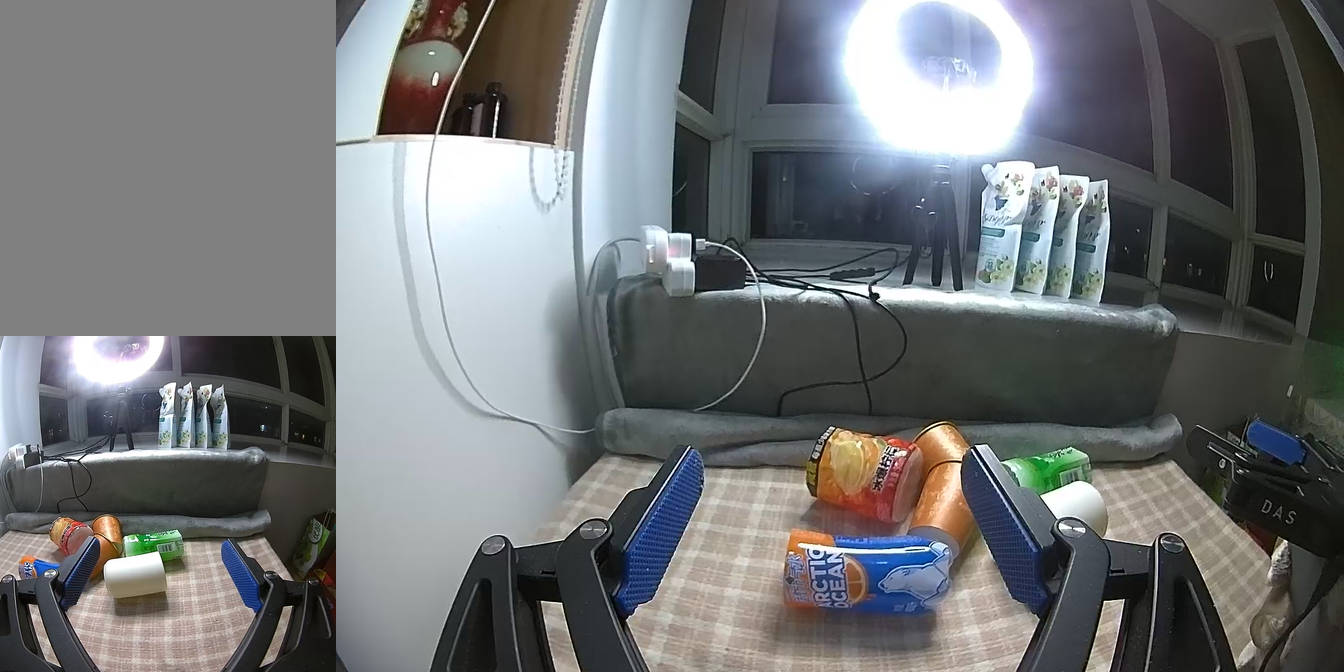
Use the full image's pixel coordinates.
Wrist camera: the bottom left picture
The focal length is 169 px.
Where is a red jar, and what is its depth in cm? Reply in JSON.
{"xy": [69, 535], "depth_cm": 30.3}
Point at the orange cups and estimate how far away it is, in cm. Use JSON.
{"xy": [106, 540], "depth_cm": 31.2}
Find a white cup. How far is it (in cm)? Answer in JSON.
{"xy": [135, 574], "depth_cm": 23.7}
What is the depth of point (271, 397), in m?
0.915
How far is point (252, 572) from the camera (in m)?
0.072
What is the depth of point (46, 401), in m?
0.696
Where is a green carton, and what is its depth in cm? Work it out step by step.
Position in the image: (154, 544)
Edges: (122, 550), (183, 543)
Size in the image = √((183 - 122)² + (550 - 543)²) = 61 px
True size ≈ 11.7 cm
Depth = focal length × true size / size in the image = 169 × 11.7 / 61 = 32.4 cm
